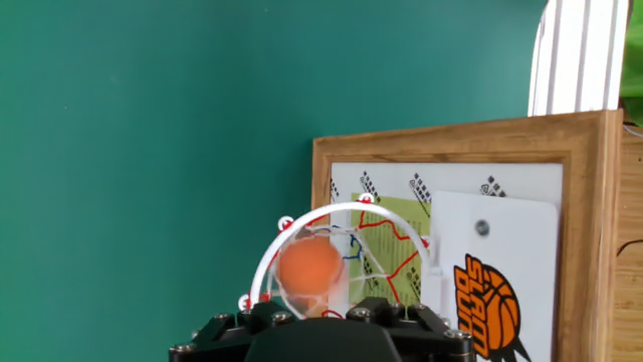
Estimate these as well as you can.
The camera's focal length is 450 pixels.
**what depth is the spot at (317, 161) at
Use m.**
0.544 m.

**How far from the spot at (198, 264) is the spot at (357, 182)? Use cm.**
22.0 cm.

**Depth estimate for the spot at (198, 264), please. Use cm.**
54.7 cm.

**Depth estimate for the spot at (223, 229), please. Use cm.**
54.9 cm.

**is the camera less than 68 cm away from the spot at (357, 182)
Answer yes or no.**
Yes.

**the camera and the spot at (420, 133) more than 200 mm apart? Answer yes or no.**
Yes.

